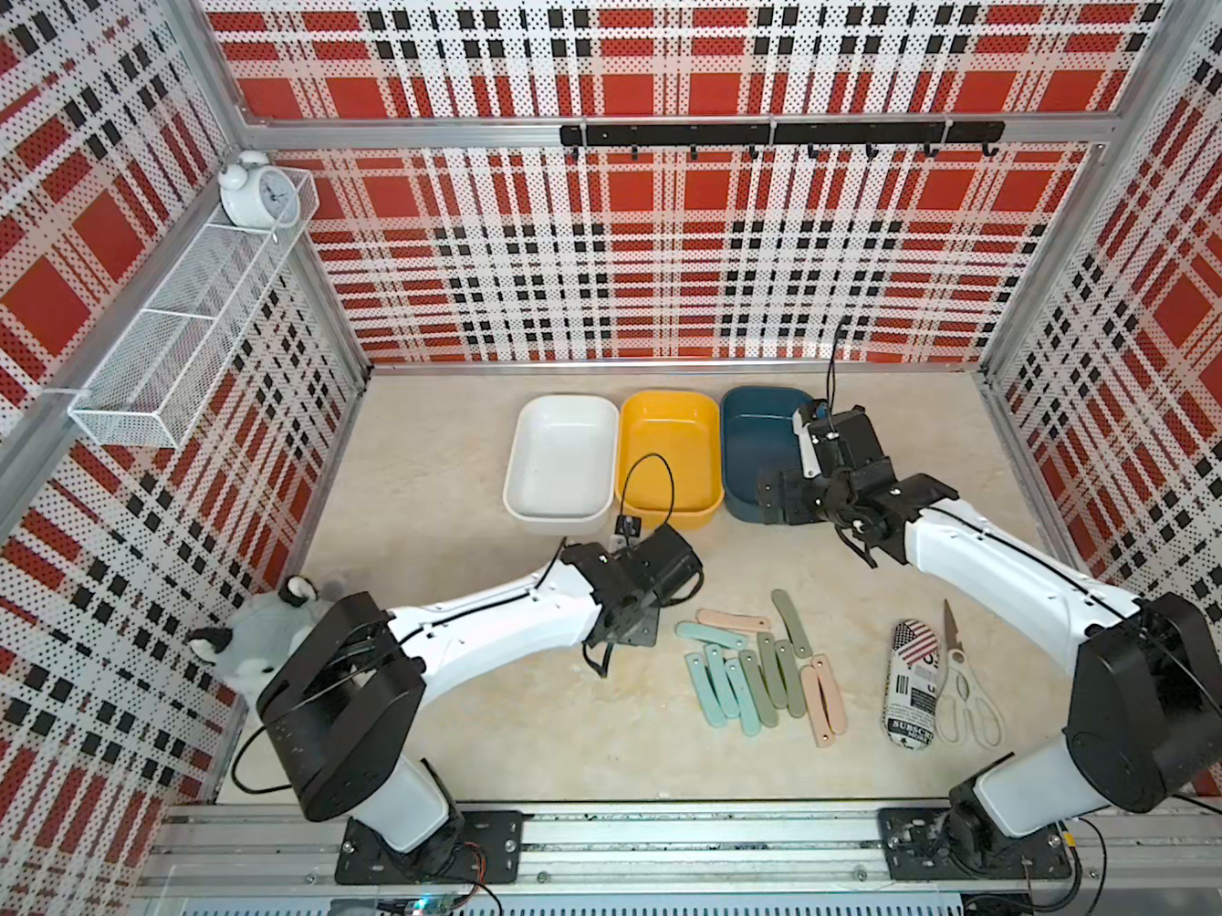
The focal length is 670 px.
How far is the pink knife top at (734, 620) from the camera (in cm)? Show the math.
Edge pixels: (696, 615), (772, 626)
True size ≈ 10.5 cm
Size in the image = √((772 - 696)² + (626 - 615)²) = 77 px
Depth = focal length · true size / size in the image = 670 · 10.5 / 77 = 91.4 cm
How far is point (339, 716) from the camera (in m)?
0.459
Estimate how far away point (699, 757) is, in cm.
81.6
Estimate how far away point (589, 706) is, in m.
0.856
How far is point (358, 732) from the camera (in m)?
0.429
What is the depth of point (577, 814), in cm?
78.1
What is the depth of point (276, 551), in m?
1.008
